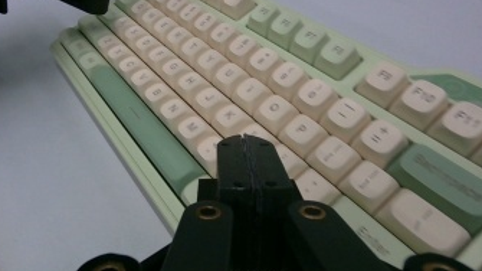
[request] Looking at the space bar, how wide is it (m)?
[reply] around 0.016 m
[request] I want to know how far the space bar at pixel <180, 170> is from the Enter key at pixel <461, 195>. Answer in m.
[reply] around 0.115 m
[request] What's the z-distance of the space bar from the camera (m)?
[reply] around 0.155 m
